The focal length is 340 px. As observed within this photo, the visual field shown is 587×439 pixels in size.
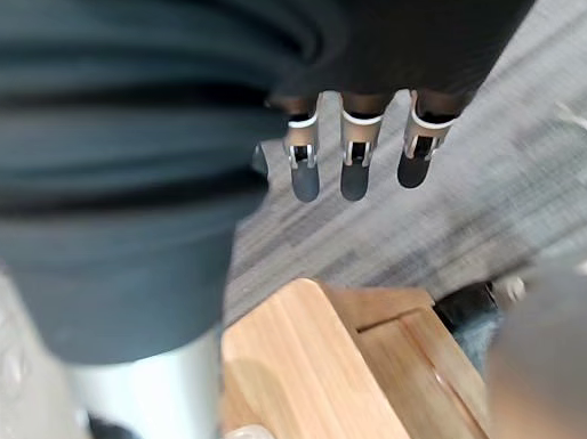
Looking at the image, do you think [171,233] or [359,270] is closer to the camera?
[171,233]

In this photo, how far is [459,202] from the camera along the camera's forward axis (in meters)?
0.65

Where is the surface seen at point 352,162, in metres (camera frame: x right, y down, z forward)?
(0.029, -0.027, 0.168)

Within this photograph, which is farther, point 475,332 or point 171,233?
point 475,332

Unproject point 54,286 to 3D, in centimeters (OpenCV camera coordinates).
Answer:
(-4.2, 1.2, 6.1)

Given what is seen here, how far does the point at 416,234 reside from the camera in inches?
26.52

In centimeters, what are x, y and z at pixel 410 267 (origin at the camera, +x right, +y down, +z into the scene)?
(23.2, 9.5, 67.0)

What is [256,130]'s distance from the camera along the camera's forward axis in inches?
2.45

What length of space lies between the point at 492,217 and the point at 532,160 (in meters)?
0.12

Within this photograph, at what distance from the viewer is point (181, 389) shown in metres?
0.08

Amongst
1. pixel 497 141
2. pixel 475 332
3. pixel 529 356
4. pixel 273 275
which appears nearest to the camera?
pixel 529 356

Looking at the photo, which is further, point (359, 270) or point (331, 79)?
point (359, 270)

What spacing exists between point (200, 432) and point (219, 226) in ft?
0.22

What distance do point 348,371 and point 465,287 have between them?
48.7 cm

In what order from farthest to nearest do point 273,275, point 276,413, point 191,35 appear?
point 273,275 → point 276,413 → point 191,35

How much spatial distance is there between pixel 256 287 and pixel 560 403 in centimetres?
67.6

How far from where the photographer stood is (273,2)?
0.168 ft

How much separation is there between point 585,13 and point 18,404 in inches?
42.80

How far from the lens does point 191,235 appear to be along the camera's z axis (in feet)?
0.20

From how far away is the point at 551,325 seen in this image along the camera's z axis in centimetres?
20.3

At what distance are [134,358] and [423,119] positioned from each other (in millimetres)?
118

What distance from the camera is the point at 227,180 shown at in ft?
0.21

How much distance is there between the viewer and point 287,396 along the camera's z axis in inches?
9.16
